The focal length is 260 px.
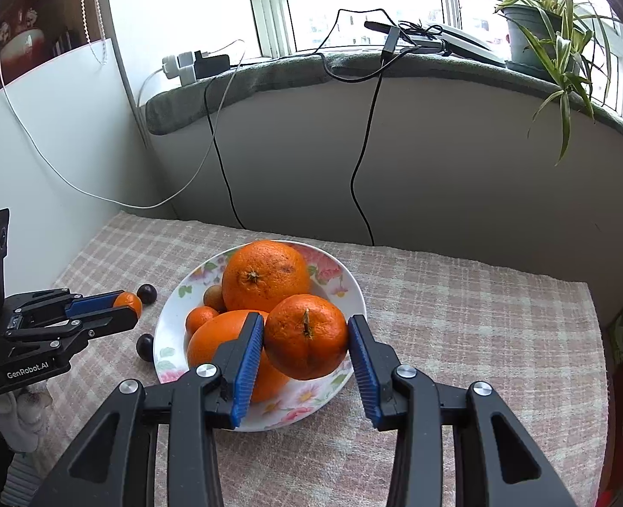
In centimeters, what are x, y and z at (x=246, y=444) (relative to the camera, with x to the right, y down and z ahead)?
(-4.6, 14.1, 15.3)

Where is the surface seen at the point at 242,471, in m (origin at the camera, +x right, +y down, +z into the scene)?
(-0.048, 0.155, 0.135)

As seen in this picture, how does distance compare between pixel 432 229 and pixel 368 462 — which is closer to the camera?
pixel 368 462

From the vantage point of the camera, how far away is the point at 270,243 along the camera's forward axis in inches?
8.38

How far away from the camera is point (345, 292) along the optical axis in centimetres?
21.1

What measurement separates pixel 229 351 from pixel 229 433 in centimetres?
12.8

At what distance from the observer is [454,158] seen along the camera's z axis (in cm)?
29.6

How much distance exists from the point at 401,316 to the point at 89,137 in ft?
2.03

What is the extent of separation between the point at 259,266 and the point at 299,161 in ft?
0.80

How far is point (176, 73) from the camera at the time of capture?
362mm

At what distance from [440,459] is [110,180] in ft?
2.09

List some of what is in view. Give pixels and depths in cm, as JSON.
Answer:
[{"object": "checked desk", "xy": [472, 326], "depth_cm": 19.6}, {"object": "plate", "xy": [356, 292], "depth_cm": 20.4}, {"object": "mandarin", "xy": [306, 336], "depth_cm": 10.6}]

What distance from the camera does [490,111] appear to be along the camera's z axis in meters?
0.23

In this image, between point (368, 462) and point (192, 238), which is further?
point (192, 238)

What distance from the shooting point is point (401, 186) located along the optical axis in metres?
0.35

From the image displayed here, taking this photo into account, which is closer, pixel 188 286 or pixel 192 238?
pixel 188 286

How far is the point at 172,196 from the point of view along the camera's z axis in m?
0.57

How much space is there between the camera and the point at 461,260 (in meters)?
0.25
